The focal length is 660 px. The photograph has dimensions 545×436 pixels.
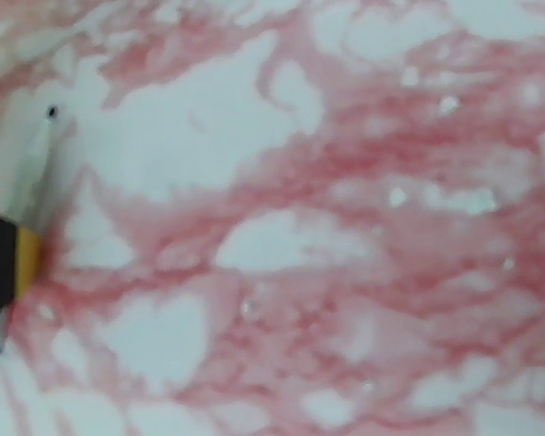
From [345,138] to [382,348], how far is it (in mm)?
78

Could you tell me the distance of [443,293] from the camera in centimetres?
20.4

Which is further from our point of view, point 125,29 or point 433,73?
point 125,29

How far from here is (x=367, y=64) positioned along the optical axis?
242 millimetres

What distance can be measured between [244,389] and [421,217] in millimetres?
90

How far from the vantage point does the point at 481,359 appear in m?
0.191

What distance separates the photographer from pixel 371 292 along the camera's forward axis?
219 mm

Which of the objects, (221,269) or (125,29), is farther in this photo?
(125,29)

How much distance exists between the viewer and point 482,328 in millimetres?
194

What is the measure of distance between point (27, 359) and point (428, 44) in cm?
24.0

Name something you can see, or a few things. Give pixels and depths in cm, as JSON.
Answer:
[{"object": "pink-marbled counter", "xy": [396, 100], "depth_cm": 23.2}]

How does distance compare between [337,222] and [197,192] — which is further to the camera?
[197,192]

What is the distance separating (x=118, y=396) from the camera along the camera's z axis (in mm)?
270

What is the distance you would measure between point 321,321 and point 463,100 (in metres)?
0.091

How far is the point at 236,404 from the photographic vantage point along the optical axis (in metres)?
0.237

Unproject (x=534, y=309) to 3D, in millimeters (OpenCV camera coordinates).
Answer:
(79, 27, 187)

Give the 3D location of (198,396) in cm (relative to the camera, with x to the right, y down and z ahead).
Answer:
(-2.9, 6.9, 24.7)

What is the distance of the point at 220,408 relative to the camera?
0.787 ft
